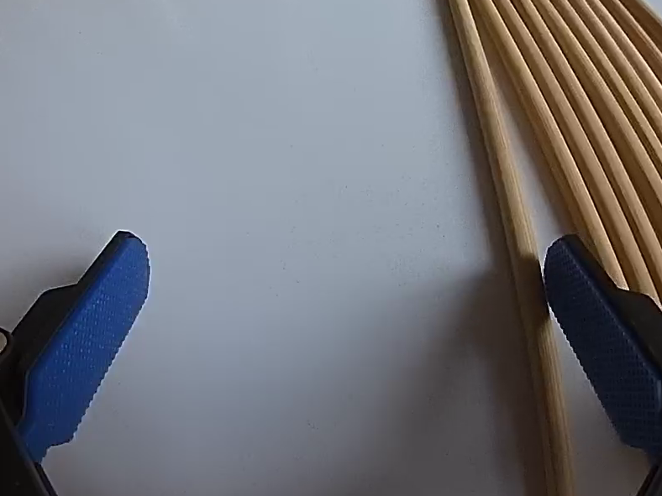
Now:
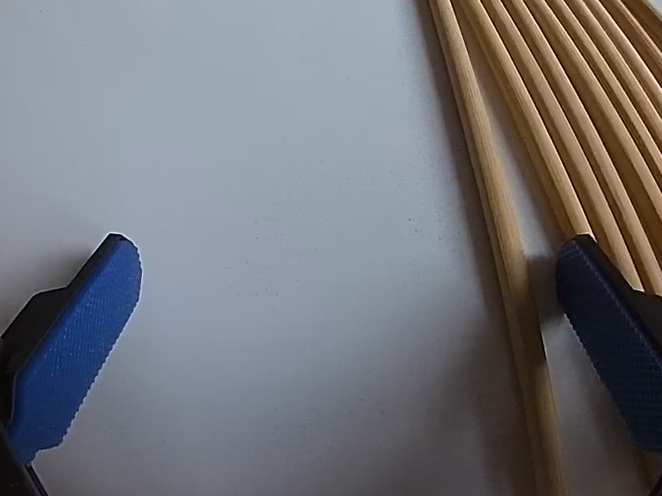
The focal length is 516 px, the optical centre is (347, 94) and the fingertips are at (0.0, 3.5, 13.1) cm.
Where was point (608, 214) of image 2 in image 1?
[625, 225]
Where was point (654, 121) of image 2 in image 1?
out of view
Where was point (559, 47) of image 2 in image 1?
[578, 66]
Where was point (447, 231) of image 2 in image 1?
[467, 240]
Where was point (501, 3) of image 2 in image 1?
[524, 24]
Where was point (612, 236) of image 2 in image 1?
[628, 245]
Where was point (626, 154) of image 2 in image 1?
[640, 167]
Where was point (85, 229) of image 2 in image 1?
[97, 235]
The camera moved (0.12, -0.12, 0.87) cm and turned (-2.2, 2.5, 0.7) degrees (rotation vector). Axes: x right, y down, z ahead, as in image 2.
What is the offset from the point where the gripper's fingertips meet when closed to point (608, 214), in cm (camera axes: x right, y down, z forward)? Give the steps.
Same point in image 1: (625, 225)
Lens distortion: too large to triangulate
Estimated depth: about 11.4 cm
Right of the camera: about 6.5 cm
Down from the camera: about 3.0 cm
From the fingertips = (right, down, depth) - fingertips = (6.5, 3.0, 11.4) - (0.0, 3.5, 13.1) = (6.5, -0.5, -1.7) cm
Is that point where the fingertips would close? no
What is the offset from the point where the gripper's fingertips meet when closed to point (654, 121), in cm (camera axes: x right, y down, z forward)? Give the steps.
Same point in image 1: out of view, so can't triangulate
Estimated depth: about 12.9 cm
Right of the camera: about 8.8 cm
Down from the camera: about 0.8 cm
From the fingertips = (right, down, depth) - fingertips = (8.8, 0.8, 12.9) - (0.0, 3.5, 13.1) = (8.8, -2.7, -0.2) cm
Is that point where the fingertips would close? no
